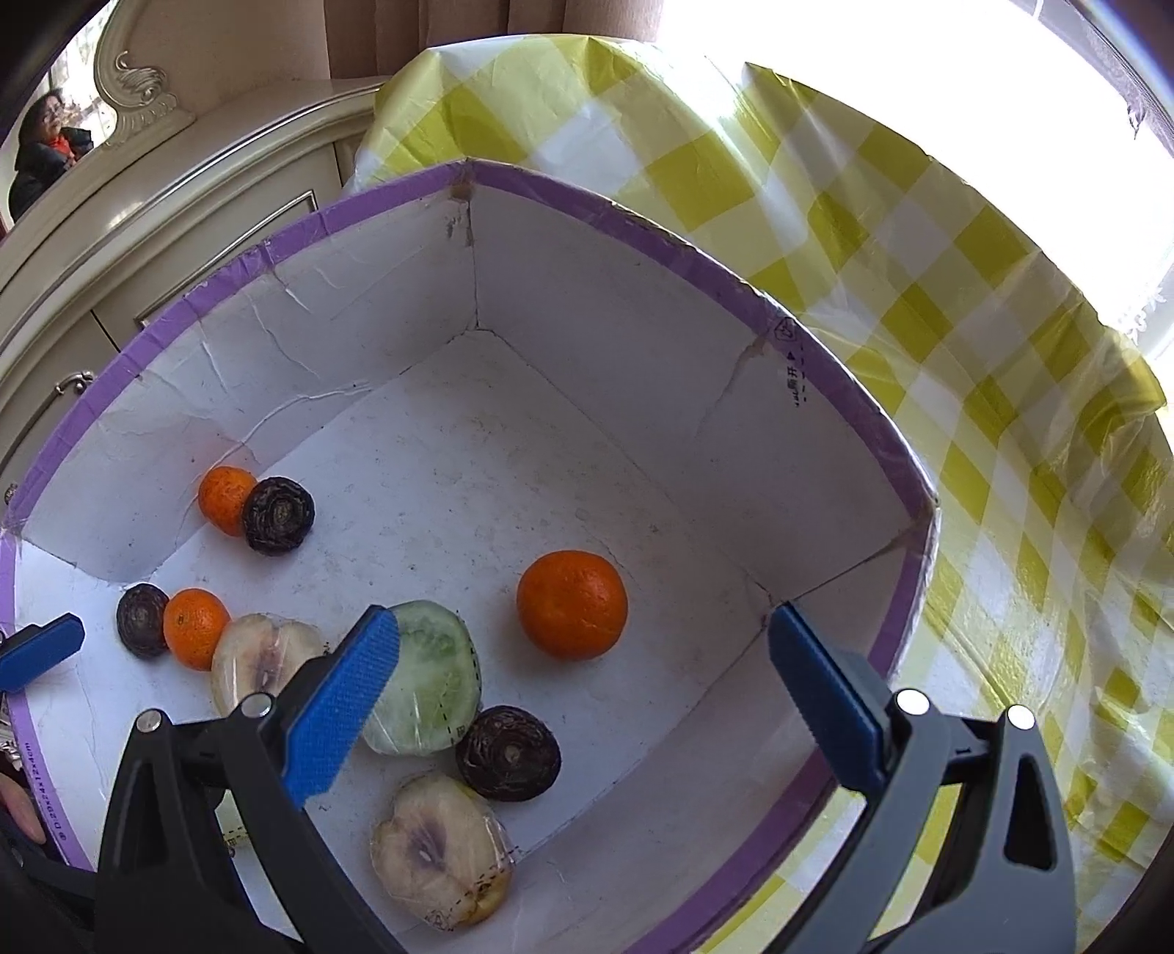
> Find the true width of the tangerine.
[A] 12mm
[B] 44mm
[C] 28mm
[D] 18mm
B
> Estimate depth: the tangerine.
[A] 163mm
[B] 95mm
A
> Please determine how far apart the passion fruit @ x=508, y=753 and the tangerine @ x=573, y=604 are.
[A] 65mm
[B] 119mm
A
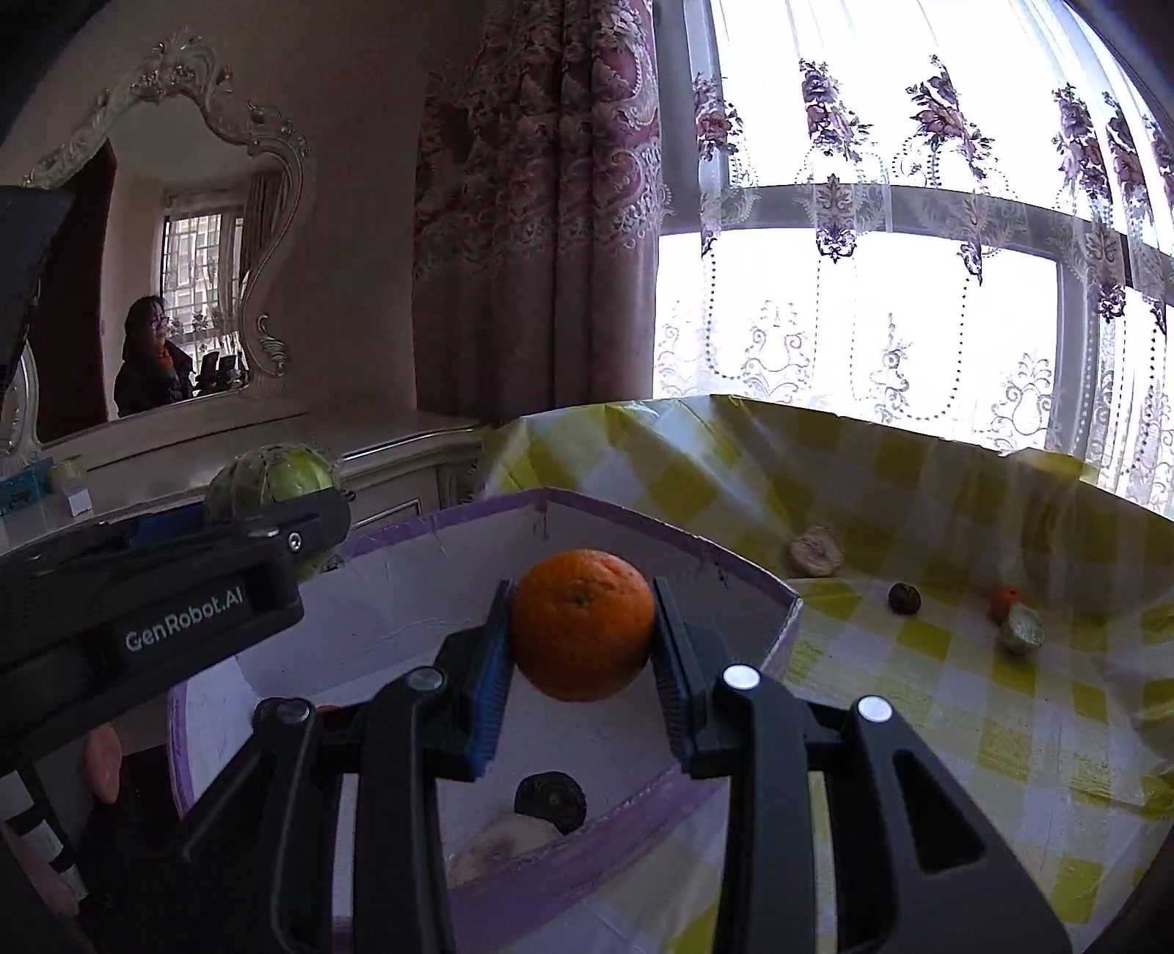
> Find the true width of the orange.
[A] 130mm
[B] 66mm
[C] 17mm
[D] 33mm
D
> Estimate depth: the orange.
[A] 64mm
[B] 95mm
B
